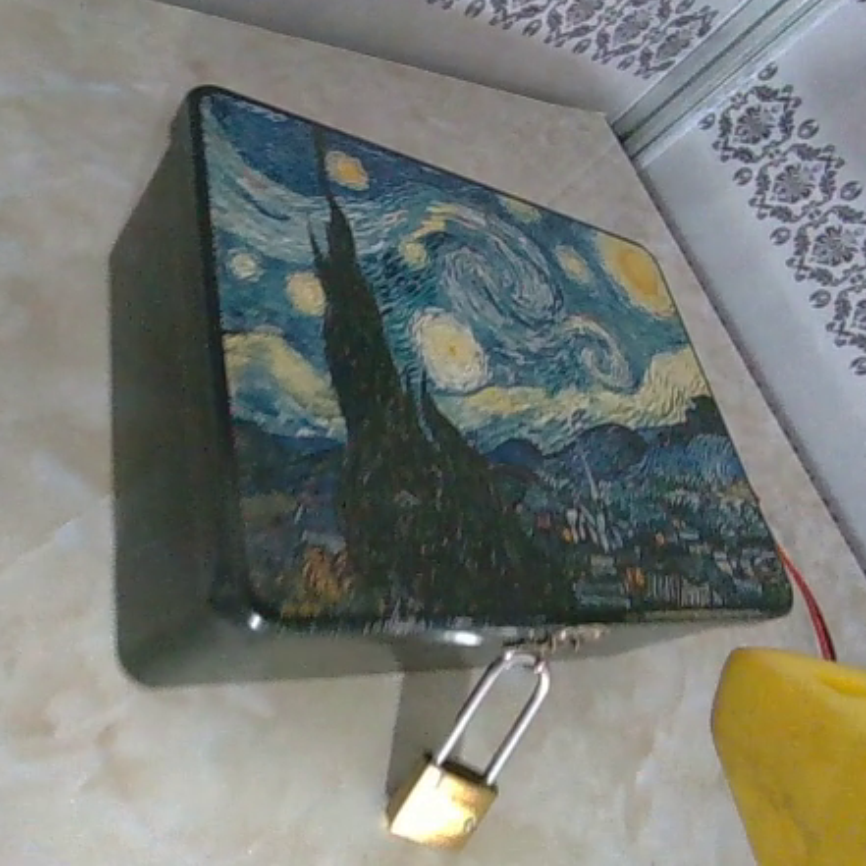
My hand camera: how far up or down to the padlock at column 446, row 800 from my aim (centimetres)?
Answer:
15.6 centimeters down
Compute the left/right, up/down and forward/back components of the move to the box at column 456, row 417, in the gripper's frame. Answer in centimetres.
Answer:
3.9 centimeters right, 3.8 centimeters down and 14.6 centimeters forward
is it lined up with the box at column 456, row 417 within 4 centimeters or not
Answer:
Nope
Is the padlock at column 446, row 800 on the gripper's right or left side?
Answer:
Right
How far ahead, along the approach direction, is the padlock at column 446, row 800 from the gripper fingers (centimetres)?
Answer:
10.0 centimeters
